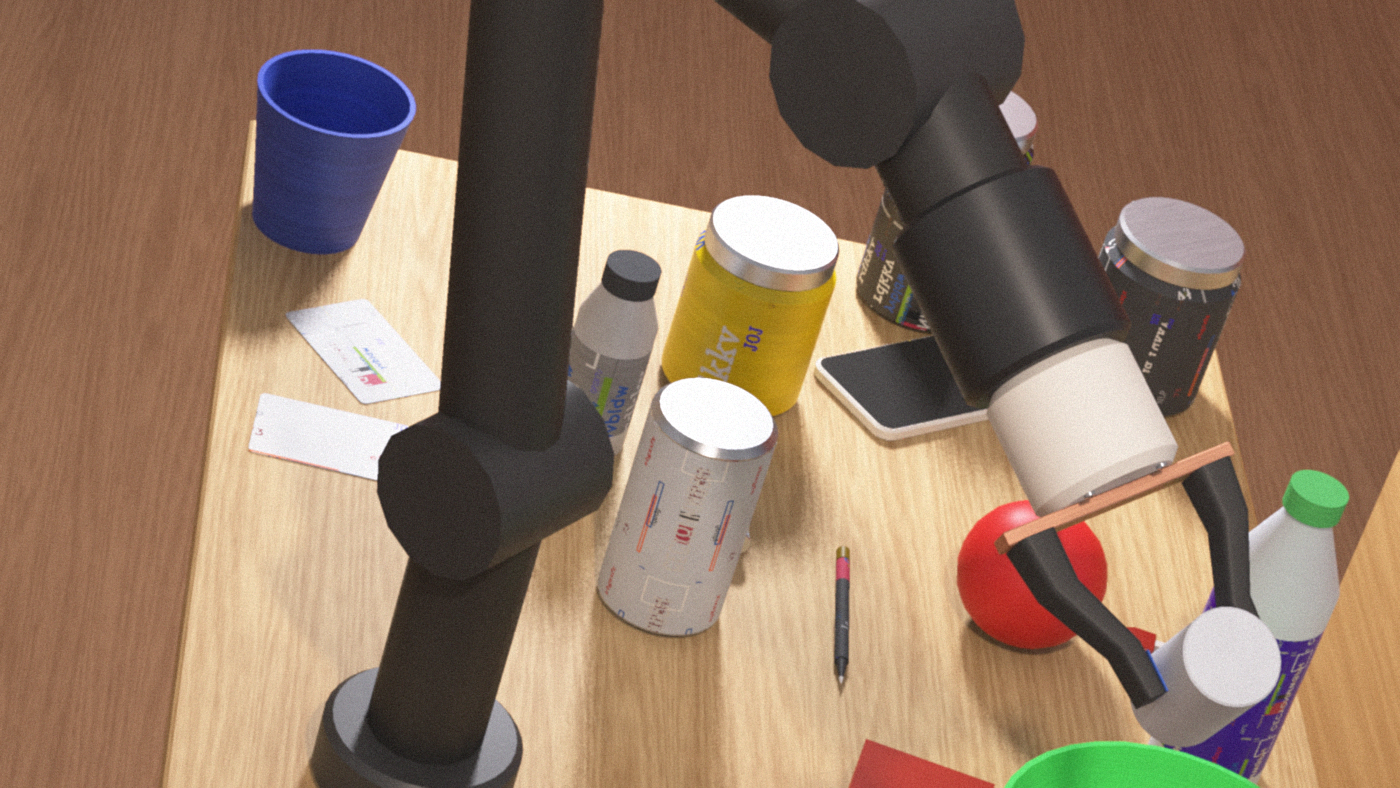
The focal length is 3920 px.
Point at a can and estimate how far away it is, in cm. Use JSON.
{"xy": [687, 507], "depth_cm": 195.5}
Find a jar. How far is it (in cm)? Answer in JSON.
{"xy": [1173, 291], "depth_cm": 223.7}
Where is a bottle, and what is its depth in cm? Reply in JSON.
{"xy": [616, 339], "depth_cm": 207.3}
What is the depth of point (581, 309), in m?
2.085
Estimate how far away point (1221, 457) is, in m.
1.581
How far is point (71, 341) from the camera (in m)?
3.200
